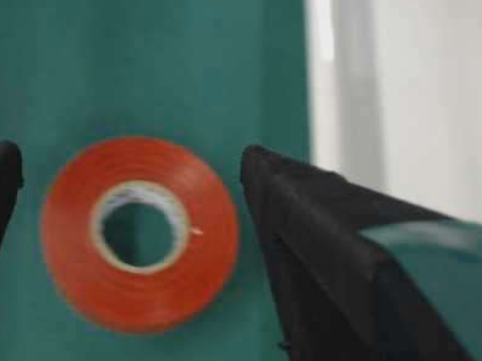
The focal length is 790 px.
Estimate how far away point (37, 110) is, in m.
0.337
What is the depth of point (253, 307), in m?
0.309
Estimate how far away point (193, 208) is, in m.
0.305
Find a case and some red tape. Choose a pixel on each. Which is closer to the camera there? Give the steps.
Case: pixel (434, 15), depth ≈ 37.5 cm
Red tape: pixel (138, 291), depth ≈ 29.0 cm
Comparison: 29.0 < 37.5
Closer to the camera: red tape
